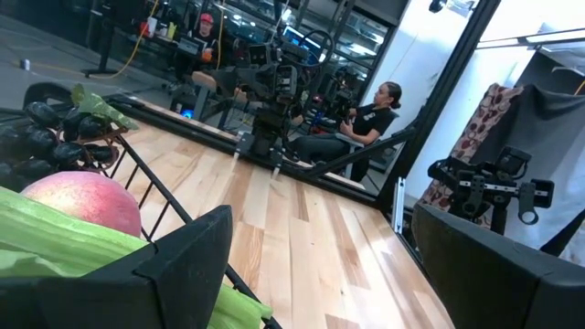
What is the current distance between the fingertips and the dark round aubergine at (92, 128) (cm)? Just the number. 19.9
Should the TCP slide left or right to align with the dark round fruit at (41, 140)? left
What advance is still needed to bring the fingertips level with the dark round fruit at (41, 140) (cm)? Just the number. 10.0
